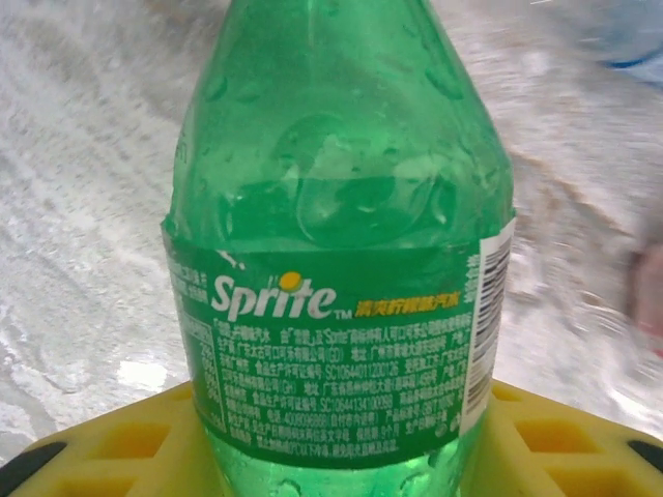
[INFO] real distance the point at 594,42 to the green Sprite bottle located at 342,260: 19.6 cm
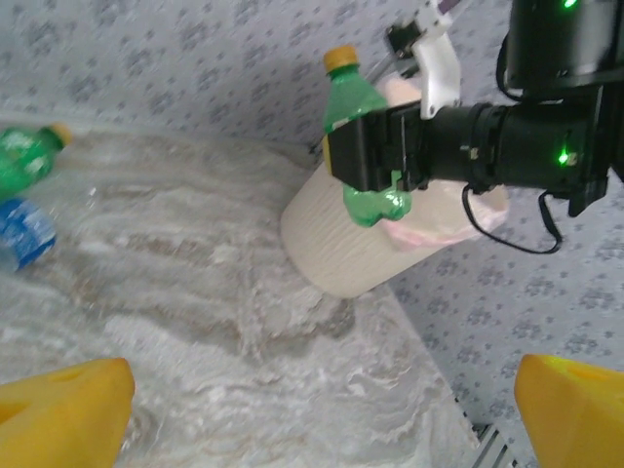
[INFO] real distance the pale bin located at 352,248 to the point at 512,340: 40.0 cm
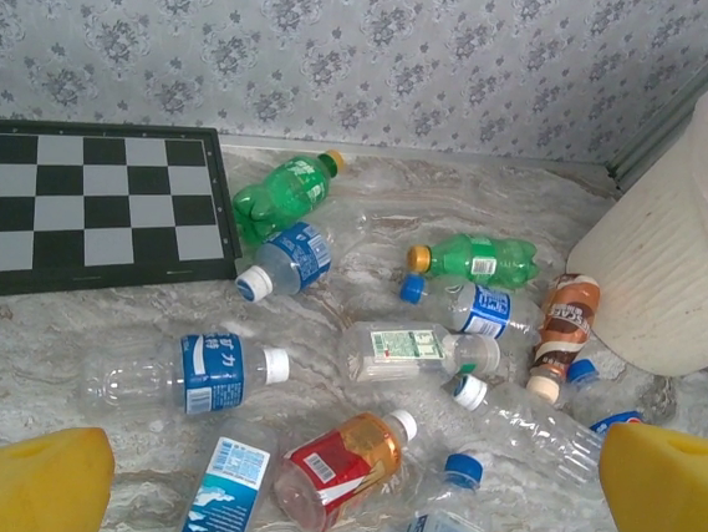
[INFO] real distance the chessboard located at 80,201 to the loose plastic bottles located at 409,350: 33.9 cm
